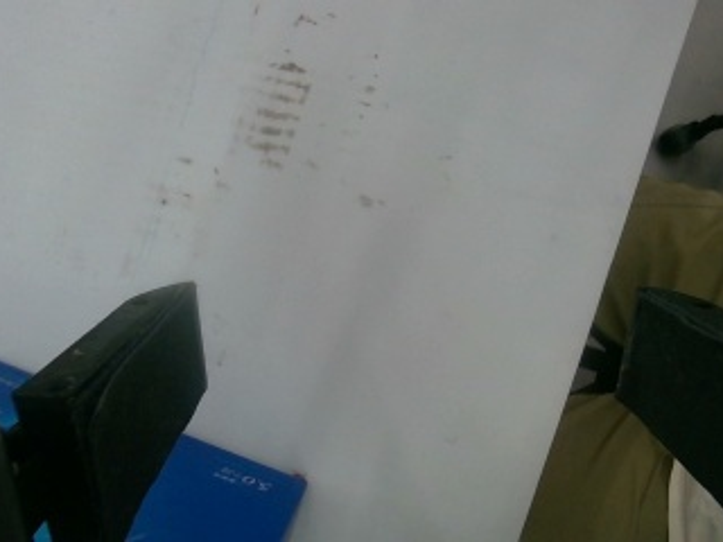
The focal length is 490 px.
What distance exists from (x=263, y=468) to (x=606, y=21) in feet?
1.208

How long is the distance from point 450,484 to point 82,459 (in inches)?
11.59

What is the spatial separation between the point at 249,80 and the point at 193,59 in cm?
4.2

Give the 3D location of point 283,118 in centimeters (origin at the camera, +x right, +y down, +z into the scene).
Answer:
(-5.2, -10.3, 33.0)

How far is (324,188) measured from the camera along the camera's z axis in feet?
1.072

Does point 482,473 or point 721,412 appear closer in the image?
point 721,412

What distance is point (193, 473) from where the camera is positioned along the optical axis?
0.287 m

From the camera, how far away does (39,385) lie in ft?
0.204

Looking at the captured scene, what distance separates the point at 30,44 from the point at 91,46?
4.5 cm

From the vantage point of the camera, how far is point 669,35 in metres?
0.316

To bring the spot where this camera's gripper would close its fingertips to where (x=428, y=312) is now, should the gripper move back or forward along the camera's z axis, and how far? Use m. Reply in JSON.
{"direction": "forward", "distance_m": 0.207}

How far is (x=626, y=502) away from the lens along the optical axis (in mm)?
425

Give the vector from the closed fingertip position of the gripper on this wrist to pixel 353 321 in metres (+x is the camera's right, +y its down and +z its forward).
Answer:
(-0.015, 0.026, 0.210)

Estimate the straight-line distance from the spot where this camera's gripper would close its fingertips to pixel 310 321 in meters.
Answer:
0.217

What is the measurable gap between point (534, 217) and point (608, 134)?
73mm

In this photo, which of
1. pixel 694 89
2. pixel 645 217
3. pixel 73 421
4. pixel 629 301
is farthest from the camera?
pixel 694 89

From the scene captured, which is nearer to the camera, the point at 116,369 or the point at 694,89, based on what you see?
the point at 116,369

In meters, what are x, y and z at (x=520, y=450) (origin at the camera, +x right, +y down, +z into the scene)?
(0.103, 0.116, 0.315)

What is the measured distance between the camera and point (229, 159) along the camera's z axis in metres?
0.331

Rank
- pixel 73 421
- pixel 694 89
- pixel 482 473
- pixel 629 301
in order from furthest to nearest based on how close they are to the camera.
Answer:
pixel 694 89 → pixel 629 301 → pixel 482 473 → pixel 73 421

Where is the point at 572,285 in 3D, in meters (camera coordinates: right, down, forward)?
(0.136, 0.009, 0.315)

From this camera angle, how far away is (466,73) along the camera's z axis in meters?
0.323

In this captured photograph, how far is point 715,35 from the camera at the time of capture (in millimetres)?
911

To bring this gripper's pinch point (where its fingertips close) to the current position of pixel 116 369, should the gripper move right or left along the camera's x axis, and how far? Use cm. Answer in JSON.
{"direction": "left", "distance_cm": 4.4}

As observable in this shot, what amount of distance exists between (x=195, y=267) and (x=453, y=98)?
20.5 cm

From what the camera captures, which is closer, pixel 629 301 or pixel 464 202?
pixel 464 202

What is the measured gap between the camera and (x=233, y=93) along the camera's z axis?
332 mm
